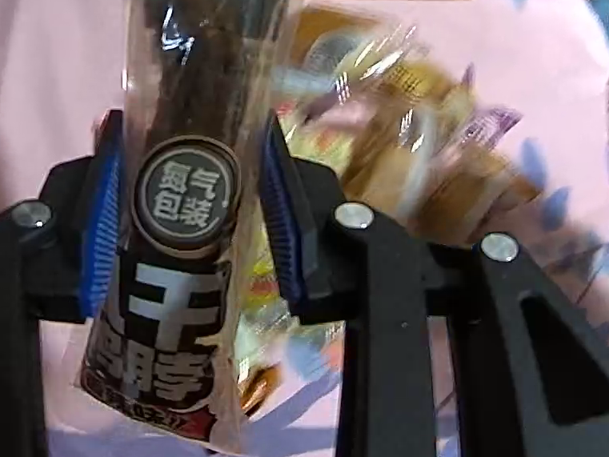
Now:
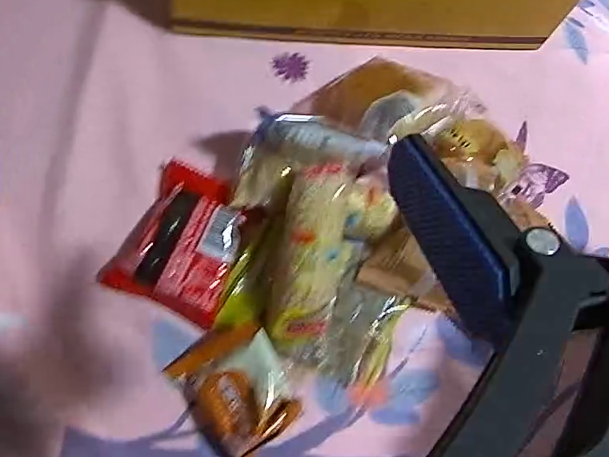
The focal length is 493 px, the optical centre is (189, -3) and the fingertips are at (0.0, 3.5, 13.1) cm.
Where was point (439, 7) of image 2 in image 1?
out of view
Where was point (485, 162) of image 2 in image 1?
[433, 105]
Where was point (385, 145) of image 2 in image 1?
[333, 80]
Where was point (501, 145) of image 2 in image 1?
[449, 86]
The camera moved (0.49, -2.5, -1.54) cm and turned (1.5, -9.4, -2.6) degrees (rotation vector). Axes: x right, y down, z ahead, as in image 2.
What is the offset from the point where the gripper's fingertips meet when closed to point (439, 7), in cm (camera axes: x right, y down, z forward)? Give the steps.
Same point in image 1: out of view, so can't triangulate
Estimated depth ~ 31.6 cm
Right of the camera ~ 17.7 cm
Down from the camera ~ 0.7 cm
Offset = (right, down, depth) - fingertips = (17.7, 0.7, 31.6) - (0.0, 3.5, 13.1) = (17.7, -2.8, 18.5) cm
Would the fingertips close on that exact spot? no
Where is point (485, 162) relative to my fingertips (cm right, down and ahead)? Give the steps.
Same point in image 1: (433, 105)
Lens distortion: too large to triangulate
Estimated depth ~ 25.8 cm
Right of the camera ~ 18.7 cm
Down from the camera ~ 10.4 cm
Offset = (right, down, depth) - fingertips = (18.7, 10.4, 25.8) - (0.0, 3.5, 13.1) = (18.7, 6.9, 12.7) cm
Would the fingertips close on that exact spot? no
